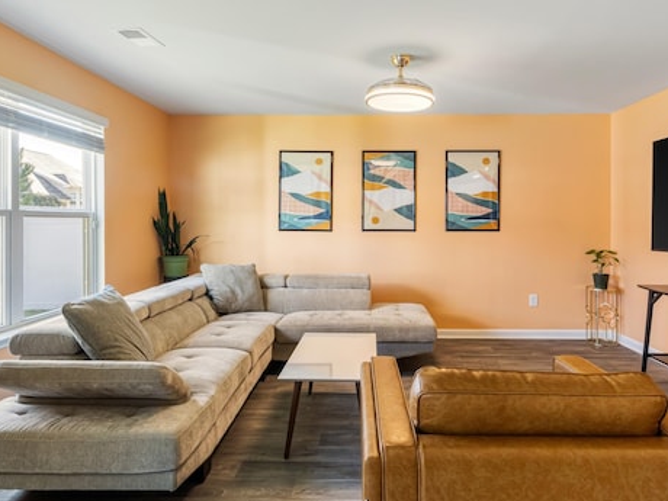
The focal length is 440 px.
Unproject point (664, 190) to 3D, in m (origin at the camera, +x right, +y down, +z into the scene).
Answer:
(2.57, -0.46, 3.37)

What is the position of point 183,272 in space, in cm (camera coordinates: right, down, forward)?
(-158, 23, 466)

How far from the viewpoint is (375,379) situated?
1617 millimetres

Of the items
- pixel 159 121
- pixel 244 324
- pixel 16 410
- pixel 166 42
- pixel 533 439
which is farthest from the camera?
pixel 159 121

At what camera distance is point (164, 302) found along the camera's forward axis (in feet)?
10.3

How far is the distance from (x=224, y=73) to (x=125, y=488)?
284 centimetres

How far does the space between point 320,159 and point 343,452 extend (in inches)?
123

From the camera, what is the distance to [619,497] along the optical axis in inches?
44.6

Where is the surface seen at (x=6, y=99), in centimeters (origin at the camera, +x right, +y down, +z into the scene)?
(-196, -91, 264)

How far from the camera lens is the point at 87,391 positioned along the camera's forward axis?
1.91 meters

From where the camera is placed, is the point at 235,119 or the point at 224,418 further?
the point at 235,119

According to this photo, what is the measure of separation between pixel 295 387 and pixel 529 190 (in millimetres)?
3487

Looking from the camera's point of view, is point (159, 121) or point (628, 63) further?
point (159, 121)

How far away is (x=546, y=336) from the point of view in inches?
185

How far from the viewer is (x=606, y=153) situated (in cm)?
458

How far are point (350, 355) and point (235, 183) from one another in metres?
2.73

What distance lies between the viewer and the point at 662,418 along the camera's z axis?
1226mm

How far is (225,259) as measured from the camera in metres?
4.87

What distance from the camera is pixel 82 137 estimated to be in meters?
3.32

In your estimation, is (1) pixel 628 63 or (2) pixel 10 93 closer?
(2) pixel 10 93

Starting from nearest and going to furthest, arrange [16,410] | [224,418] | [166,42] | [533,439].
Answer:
[533,439]
[16,410]
[224,418]
[166,42]

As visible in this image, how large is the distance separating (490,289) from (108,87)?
4.12 meters

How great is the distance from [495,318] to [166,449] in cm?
383
